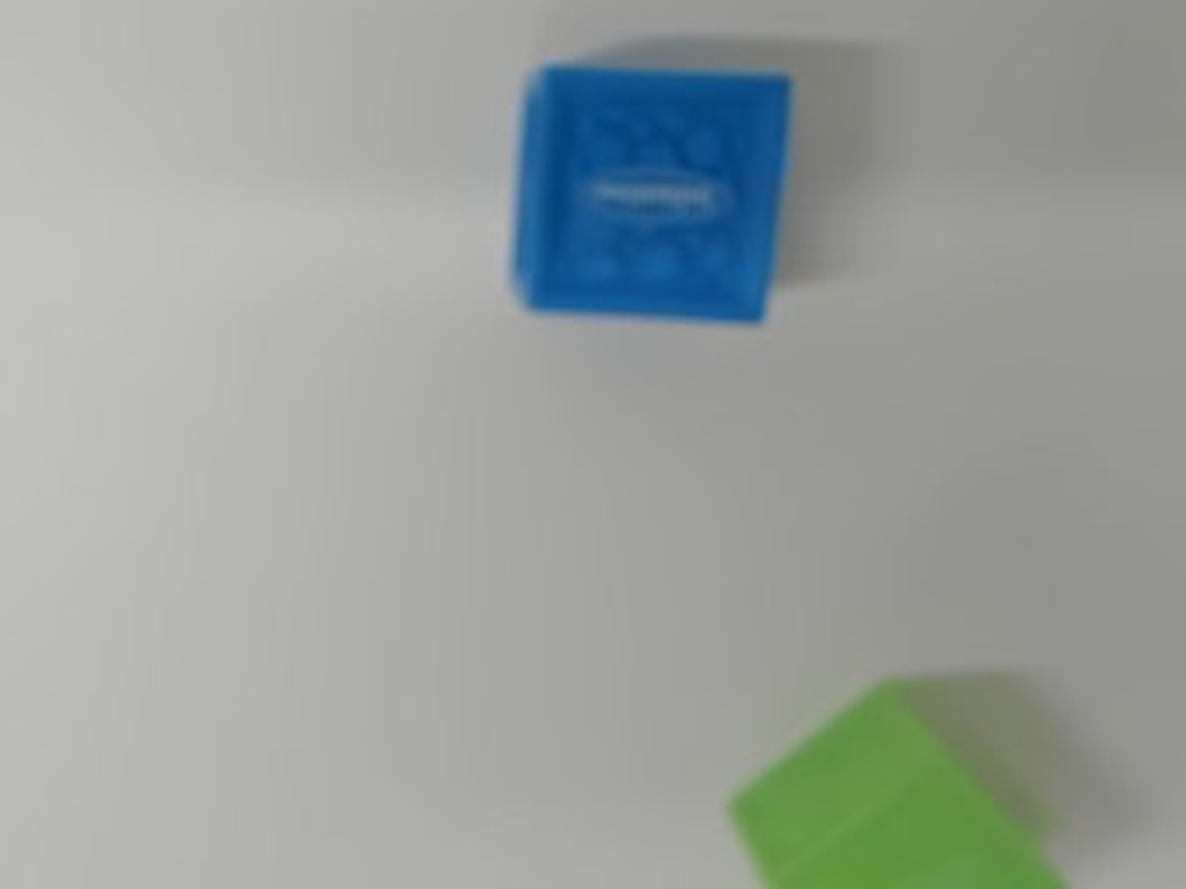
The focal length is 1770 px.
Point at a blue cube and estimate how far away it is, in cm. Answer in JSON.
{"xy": [652, 166], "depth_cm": 39.2}
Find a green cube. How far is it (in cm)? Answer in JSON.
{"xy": [876, 841], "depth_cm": 42.1}
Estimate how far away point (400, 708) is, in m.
0.472
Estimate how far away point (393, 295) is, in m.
0.450
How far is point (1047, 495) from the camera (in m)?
0.452
